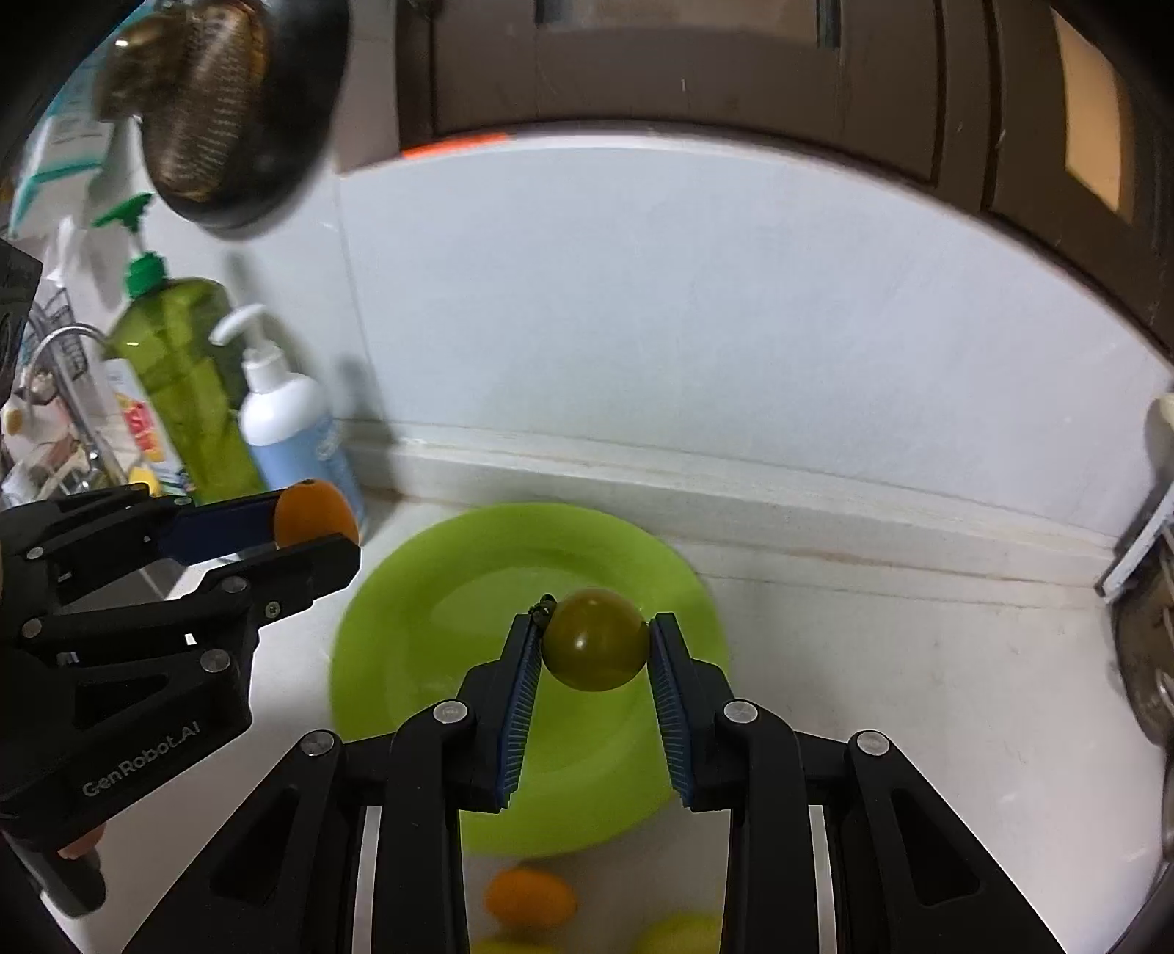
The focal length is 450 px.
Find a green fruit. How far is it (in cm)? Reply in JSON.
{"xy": [596, 637], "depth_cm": 10.8}
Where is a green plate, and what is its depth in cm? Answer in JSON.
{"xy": [438, 607], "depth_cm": 26.4}
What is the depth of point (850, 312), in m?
0.20
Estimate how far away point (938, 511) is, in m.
0.26
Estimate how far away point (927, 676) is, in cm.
22.4
